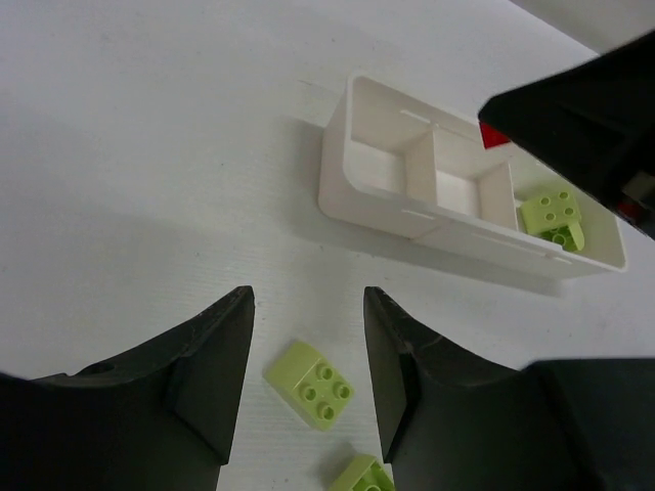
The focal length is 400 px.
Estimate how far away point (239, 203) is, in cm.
27.8
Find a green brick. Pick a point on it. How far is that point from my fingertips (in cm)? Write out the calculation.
Where the fingertips would meet: at (314, 294), depth: about 14.9 cm
Green brick: at (310, 384), depth: about 24.0 cm
Forward = object depth - fingertip depth = 24.0 - 14.9 = 9.1 cm
Right of the fingertips: about -0.6 cm
Down from the fingertips: about 6.3 cm
Straight-line distance = sqrt(forward^2 + right^2 + down^2) = sqrt(9.1^2 + (-0.6)^2 + 6.3^2) = 11.1 cm
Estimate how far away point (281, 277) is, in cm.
27.4
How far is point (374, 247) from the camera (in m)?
0.316
